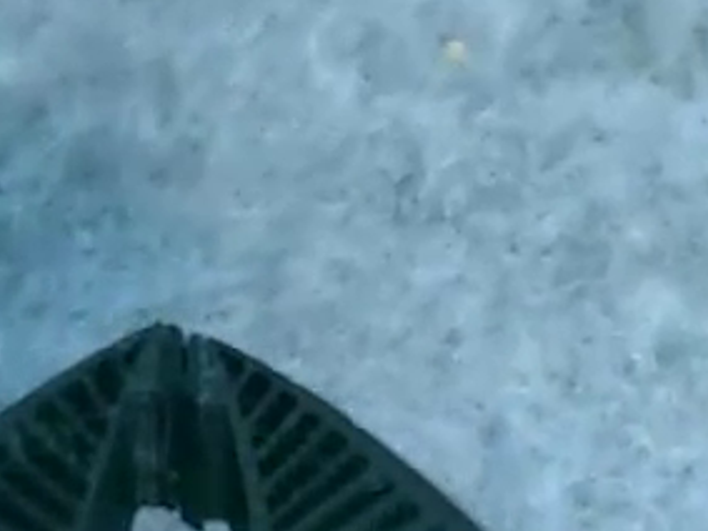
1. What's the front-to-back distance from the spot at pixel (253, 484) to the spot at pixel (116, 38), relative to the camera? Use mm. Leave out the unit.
27
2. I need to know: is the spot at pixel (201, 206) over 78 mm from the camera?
Yes
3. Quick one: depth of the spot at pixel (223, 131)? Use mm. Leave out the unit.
131
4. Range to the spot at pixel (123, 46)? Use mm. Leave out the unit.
129
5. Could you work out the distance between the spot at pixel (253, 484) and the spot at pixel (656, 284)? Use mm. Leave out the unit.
64
